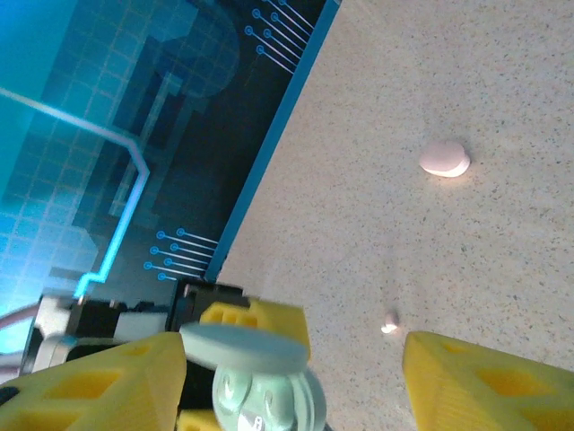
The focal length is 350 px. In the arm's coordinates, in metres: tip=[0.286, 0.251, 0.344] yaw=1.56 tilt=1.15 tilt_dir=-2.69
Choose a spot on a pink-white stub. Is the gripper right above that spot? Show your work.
Pink-white stub: at (443, 157)
Where the gripper would land: (572, 387)
Error right in the image ≈ -0.042 m
Error up in the image ≈ 0.251 m
Image right, in the arm's axes = (cos(yaw), sin(yaw)) = (cos(1.56), sin(1.56)) = (0.011, 1.000)
Image up, in the arm's axes = (-sin(yaw), cos(yaw)) = (-1.000, 0.011)
Move = error right * image right + error up * image up = -0.042 * (0.011, 1.000) + 0.251 * (-1.000, 0.011) = (-0.251, -0.039) m
Goal = tip + move = (0.286, 0.251) + (-0.251, -0.039) = (0.035, 0.212) m
Length of the move = sqrt((-0.251)^2 + (-0.039)^2) = 0.254 m
Lined up (within 0.02 m)? 0.254 >= 0.02, so no
